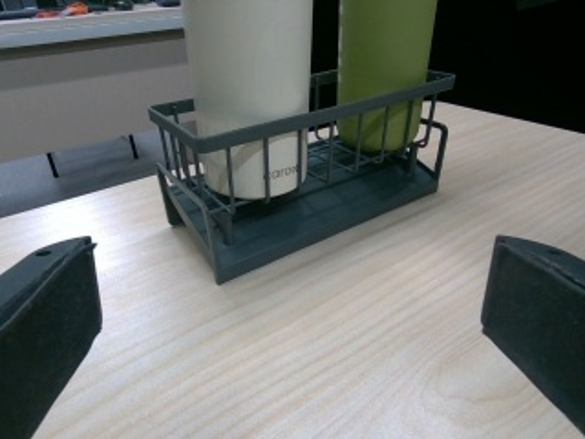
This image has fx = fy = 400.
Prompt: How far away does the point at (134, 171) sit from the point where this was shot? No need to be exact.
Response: 205 cm

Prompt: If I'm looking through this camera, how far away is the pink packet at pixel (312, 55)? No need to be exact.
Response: I can't spot any pink packet.

